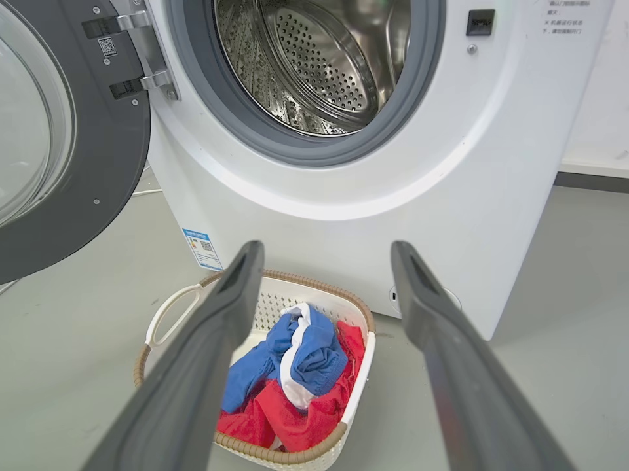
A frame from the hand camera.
I need the actual distance from the spot at (100, 16) to the steel drum at (324, 65), not the on-screen one. Report lengths in cm. 46.4
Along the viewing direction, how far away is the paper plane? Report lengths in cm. Not visible.
Find the distance between the spot at (133, 113) and the camera. Report lengths in cm. 44.6
What depth would a depth sensor at the camera report for the spot at (329, 175)? Report lengths in cm. 45.8
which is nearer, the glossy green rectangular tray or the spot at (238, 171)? Not in frame.
